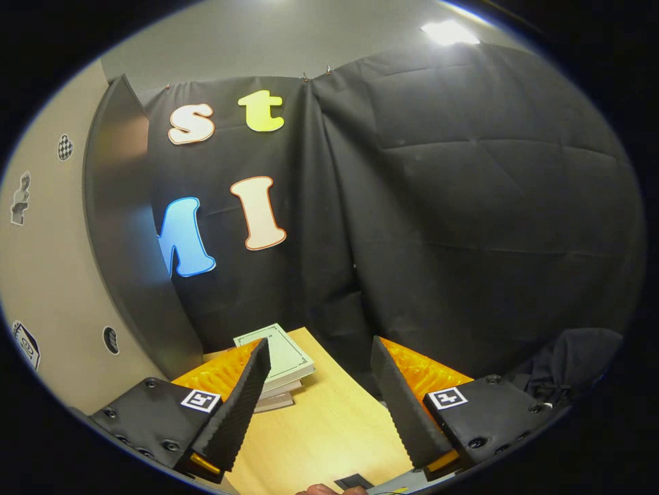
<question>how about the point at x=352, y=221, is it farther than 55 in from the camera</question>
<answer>no</answer>
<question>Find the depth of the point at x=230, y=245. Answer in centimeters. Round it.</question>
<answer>74</answer>
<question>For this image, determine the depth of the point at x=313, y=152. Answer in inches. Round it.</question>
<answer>32</answer>
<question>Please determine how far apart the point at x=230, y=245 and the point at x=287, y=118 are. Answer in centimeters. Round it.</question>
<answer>66</answer>
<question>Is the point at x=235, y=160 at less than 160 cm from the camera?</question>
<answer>yes</answer>
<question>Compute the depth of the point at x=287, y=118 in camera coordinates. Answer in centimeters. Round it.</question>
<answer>79</answer>
